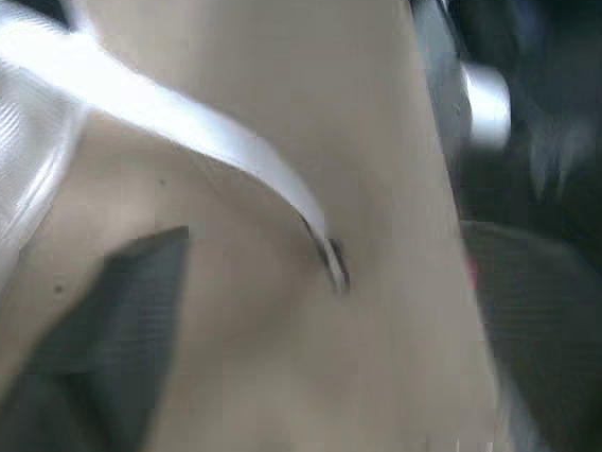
distance from camera to the point at (526, 284)	7.9 cm
the point at (409, 384) distance from viewpoint	11.1 cm
depth at the point at (385, 363)	11.3 cm
depth to the point at (104, 145)	13.3 cm
sensor-to-point at (466, 445) distance	10.5 cm
camera-to-point at (331, 230) distance	12.9 cm
